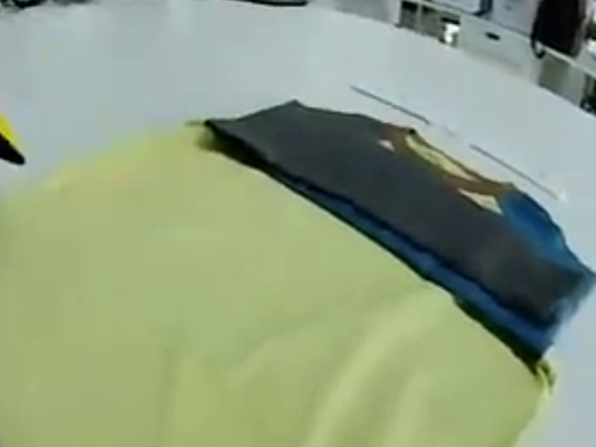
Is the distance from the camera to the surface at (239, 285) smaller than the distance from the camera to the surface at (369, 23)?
Yes
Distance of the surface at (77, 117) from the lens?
About 44.9 centimeters
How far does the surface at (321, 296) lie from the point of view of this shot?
About 25.9 centimeters
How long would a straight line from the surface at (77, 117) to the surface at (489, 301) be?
About 42.2 centimeters
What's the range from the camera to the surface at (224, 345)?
About 22.0 centimeters
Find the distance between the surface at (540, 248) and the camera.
About 34.2 centimeters
